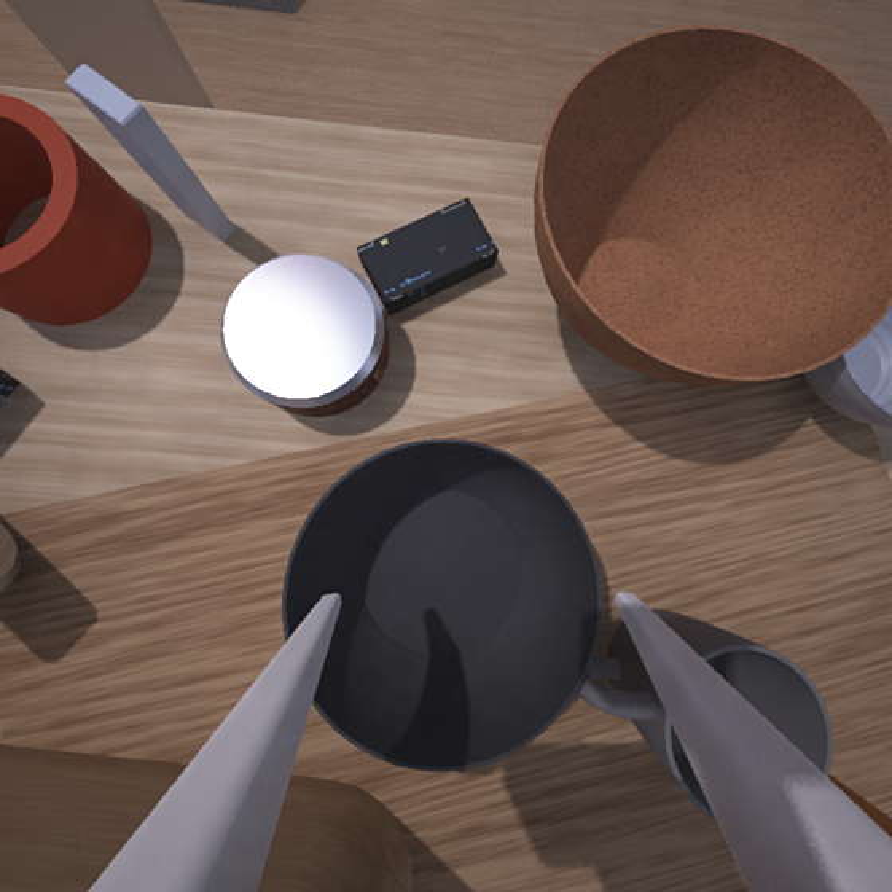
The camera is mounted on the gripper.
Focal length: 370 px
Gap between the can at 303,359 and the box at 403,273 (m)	0.004
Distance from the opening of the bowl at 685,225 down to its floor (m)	0.076
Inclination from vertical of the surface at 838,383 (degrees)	6
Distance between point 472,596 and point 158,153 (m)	0.268
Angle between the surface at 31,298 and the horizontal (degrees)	90
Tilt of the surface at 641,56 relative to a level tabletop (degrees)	84
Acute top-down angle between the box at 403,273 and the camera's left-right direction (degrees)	28
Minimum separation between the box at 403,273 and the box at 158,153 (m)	0.081
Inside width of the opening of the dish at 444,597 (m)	0.134
